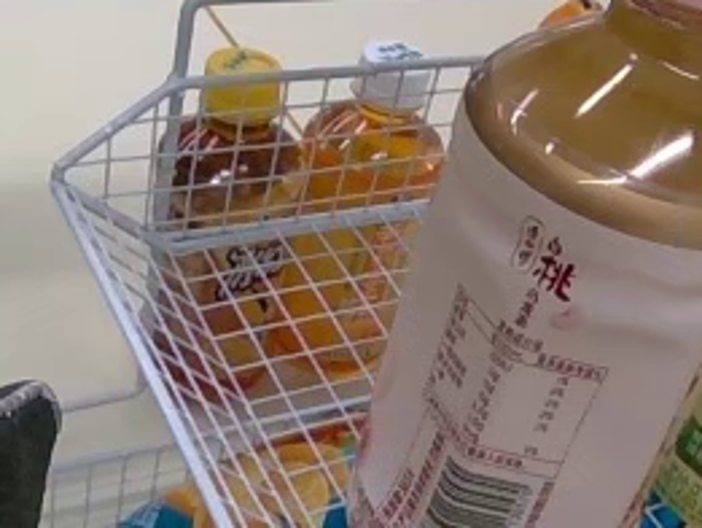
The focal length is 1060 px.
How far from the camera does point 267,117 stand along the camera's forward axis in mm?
394

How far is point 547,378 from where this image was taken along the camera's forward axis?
0.181 m

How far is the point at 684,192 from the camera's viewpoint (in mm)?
162

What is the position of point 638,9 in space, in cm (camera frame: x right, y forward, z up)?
(4.5, 16.5, 3.9)

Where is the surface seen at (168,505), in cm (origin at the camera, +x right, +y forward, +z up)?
(-6.5, 37.2, -8.6)

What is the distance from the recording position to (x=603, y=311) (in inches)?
6.72

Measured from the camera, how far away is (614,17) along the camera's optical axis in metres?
0.170

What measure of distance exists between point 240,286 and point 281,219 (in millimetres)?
39

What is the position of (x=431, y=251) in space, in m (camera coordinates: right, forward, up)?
(0.015, 0.193, 0.002)

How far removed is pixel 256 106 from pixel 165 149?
40 mm

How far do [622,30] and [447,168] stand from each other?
0.124ft

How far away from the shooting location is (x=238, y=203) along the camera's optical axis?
40.7 centimetres

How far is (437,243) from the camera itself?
0.191 m

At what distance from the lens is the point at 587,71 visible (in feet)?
0.558

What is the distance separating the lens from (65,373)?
1.505ft
